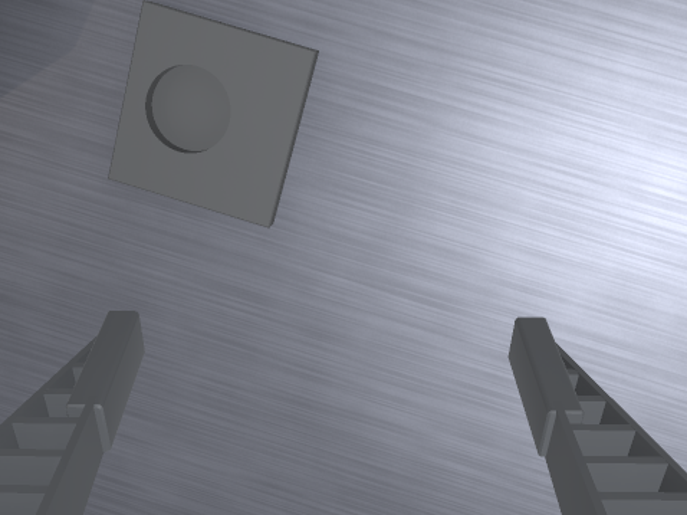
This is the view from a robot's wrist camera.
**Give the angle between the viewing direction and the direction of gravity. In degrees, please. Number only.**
18

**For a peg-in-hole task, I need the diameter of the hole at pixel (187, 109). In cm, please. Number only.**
3.2

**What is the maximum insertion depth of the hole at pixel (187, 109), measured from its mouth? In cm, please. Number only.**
0.6

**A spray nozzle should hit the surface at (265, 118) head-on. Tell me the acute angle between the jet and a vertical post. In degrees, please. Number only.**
0

